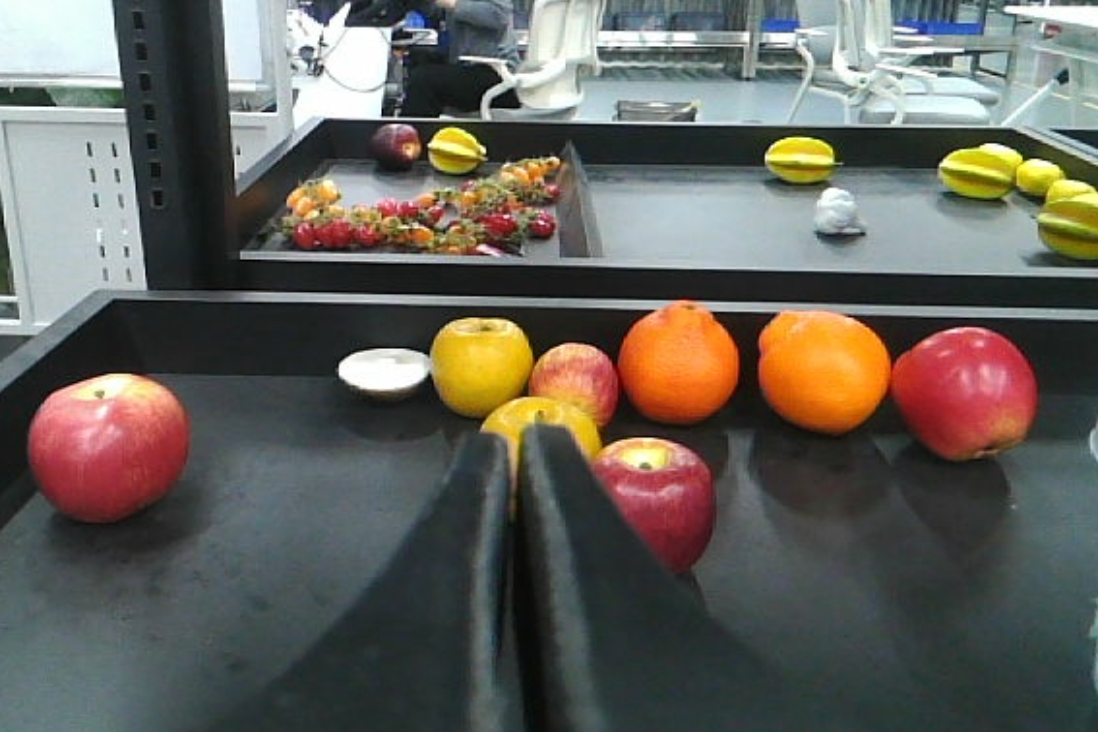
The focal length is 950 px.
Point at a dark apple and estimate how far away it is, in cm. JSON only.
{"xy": [657, 479], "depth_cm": 56.4}
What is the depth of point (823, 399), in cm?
72.5
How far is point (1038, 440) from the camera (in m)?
0.761
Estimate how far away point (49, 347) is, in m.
0.740
